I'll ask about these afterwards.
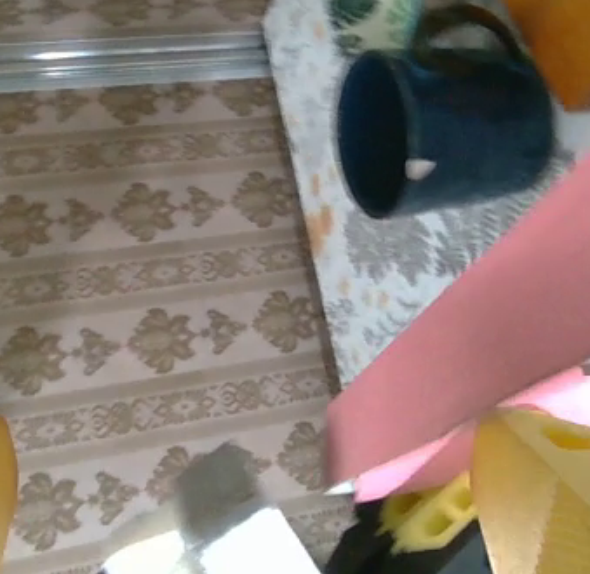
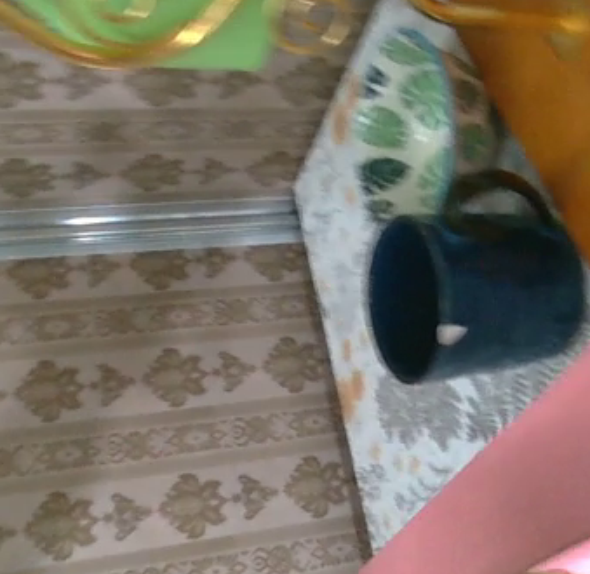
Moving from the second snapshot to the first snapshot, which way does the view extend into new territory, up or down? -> down
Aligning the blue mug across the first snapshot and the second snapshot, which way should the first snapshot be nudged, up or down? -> down
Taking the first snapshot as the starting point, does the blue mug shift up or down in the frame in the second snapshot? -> down
